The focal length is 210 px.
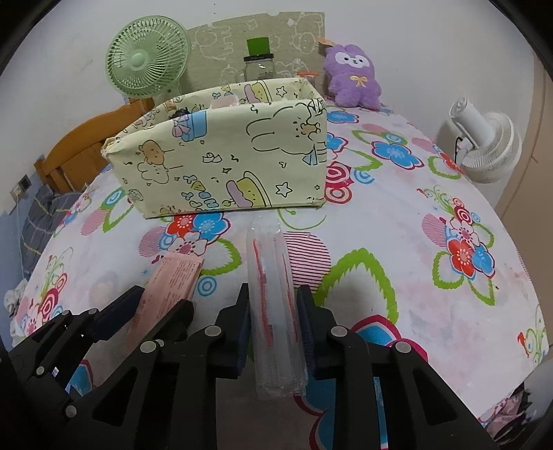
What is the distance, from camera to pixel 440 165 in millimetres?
234

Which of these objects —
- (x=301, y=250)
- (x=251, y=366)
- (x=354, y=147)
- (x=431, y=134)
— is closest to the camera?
(x=251, y=366)

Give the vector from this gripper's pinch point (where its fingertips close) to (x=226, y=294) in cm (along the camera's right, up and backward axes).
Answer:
(-3.5, -0.4, -1.4)

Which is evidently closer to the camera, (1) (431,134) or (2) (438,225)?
(2) (438,225)

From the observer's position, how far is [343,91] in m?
0.398

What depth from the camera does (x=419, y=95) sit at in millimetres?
465

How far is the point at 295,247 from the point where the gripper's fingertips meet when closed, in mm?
47

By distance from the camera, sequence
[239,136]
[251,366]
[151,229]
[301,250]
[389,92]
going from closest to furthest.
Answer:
1. [251,366]
2. [239,136]
3. [301,250]
4. [151,229]
5. [389,92]

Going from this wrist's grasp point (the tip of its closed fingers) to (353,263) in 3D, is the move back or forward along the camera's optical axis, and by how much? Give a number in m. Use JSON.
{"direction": "forward", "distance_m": 0.020}

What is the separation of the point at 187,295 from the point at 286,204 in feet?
0.368

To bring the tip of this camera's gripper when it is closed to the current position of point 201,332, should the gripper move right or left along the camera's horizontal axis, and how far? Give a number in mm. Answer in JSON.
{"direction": "left", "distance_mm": 30}

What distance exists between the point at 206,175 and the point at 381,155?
0.753ft

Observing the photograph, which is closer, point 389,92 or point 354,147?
point 354,147

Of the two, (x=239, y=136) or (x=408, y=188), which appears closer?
(x=239, y=136)

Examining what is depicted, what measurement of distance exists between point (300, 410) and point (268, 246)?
9.7 cm

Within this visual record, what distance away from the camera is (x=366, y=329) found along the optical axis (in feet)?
0.380

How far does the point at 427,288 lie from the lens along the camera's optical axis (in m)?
0.125

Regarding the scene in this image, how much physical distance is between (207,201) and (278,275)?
0.371 ft

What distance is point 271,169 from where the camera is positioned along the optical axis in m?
0.160

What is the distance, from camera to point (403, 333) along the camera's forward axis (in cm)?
10.9

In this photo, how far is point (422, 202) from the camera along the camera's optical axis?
0.184m

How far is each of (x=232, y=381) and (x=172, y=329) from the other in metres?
0.047

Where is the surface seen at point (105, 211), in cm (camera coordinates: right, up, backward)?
(-25.0, 3.8, -23.9)

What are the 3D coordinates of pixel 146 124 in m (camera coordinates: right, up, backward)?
(-0.150, 0.131, -0.189)

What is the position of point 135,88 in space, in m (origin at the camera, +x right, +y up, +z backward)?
(-0.316, 0.336, -0.314)

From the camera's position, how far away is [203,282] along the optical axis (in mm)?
151

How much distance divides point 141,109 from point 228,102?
56.2 centimetres
